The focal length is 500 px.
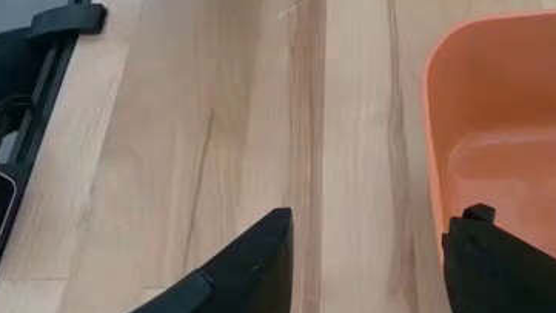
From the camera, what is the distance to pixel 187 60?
341 mm

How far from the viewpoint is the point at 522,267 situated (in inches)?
2.88

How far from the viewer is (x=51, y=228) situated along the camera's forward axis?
11.78 inches

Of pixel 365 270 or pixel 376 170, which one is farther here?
pixel 376 170

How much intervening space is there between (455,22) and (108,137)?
0.232 metres

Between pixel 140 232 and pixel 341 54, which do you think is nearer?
pixel 140 232

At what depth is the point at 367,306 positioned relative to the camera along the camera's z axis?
23.9 cm

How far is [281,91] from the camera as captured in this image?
1.023ft

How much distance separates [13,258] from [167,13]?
0.191m

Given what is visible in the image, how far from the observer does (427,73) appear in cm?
20.4

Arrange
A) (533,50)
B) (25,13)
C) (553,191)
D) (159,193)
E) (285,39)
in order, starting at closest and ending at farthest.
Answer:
(533,50)
(553,191)
(159,193)
(285,39)
(25,13)

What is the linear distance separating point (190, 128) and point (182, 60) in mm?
57

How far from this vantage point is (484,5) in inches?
12.24

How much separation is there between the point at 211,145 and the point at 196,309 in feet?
0.797

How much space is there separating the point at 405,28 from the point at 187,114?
0.150 m

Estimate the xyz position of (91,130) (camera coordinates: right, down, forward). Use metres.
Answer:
(-0.119, -0.017, 0.329)

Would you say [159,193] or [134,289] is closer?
[134,289]

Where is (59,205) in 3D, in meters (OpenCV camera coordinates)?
(-0.129, 0.029, 0.306)

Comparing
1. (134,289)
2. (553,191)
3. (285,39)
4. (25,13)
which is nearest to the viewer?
(553,191)

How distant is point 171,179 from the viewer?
0.978 ft

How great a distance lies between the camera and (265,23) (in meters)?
0.342

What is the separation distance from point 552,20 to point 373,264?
0.140 meters

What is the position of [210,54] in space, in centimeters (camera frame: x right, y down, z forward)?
(-4.5, -6.9, 34.0)
